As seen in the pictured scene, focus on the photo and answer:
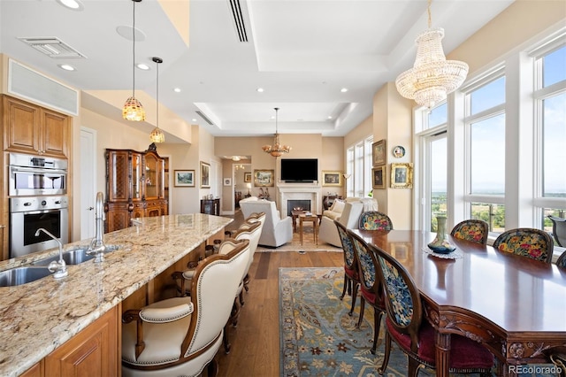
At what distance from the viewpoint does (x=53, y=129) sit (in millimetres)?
3096

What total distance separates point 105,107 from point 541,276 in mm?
6048

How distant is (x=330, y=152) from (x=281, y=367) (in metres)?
8.27

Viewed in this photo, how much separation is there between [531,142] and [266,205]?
3.86m

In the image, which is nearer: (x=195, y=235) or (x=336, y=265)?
(x=195, y=235)

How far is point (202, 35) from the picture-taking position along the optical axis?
304 centimetres

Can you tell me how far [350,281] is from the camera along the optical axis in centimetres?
287

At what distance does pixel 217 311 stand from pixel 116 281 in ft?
1.74

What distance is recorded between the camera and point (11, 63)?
101 inches

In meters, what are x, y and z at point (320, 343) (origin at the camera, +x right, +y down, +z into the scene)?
(0.33, 1.35, 2.02)

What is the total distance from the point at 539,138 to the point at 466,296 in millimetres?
2346

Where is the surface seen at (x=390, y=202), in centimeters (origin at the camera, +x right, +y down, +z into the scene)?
(204, 26, 441)

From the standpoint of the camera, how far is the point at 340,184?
926 centimetres

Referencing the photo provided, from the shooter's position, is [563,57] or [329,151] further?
[329,151]

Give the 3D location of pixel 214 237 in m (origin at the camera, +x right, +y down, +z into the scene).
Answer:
(-0.99, 0.71, 3.35)

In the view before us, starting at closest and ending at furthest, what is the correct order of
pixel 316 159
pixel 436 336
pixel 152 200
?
1. pixel 436 336
2. pixel 152 200
3. pixel 316 159

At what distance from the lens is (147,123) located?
5.26 meters

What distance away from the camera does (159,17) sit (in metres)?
1.95

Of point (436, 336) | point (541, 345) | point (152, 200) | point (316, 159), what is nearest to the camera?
point (541, 345)

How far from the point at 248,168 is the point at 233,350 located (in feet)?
40.6

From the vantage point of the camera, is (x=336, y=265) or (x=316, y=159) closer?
(x=336, y=265)

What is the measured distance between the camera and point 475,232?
99.0 inches

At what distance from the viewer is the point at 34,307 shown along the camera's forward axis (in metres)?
0.92
